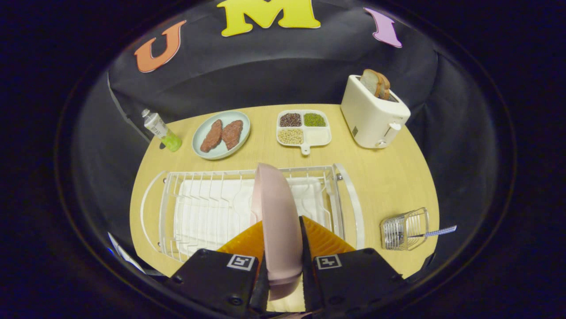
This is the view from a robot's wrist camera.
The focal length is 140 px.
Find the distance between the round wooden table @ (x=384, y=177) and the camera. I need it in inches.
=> Somewhere near 13.3 inches.
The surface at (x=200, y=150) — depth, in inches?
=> Somewhere near 15.5 inches.
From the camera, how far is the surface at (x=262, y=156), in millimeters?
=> Estimated at 386 millimeters.
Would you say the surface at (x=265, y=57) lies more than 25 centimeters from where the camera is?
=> yes
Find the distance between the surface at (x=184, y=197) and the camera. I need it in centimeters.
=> Somewhere near 30.6 centimeters.
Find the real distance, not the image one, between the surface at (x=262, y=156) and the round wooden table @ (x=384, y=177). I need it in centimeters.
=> It's about 35.8 centimeters.
